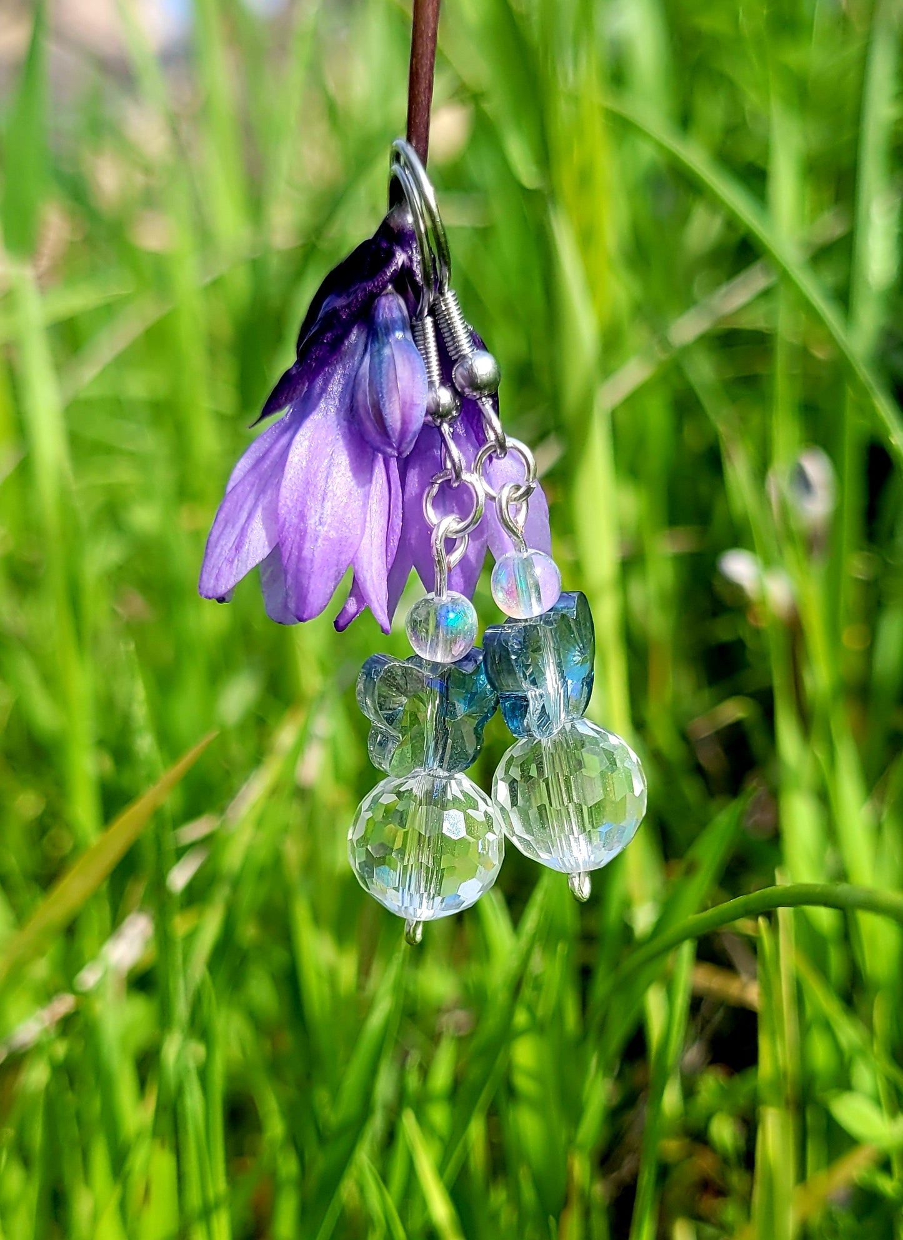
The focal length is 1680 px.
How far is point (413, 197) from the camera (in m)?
0.109
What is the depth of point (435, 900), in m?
0.108
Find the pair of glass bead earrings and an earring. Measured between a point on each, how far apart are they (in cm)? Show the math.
Pair of glass bead earrings: pixel (467, 686), depth ≈ 11.3 cm
Earring: pixel (430, 749), depth ≈ 11.2 cm
Gap across the image ≈ 0.5 cm
Depth gap = 11.3 - 11.2 = 0.1 cm
Total distance = √(gap across the image² + depth gap²) = √(0.5² + 0.1²) = 0.5 cm
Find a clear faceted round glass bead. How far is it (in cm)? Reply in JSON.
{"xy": [571, 796], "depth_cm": 10.9}
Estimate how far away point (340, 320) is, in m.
0.113
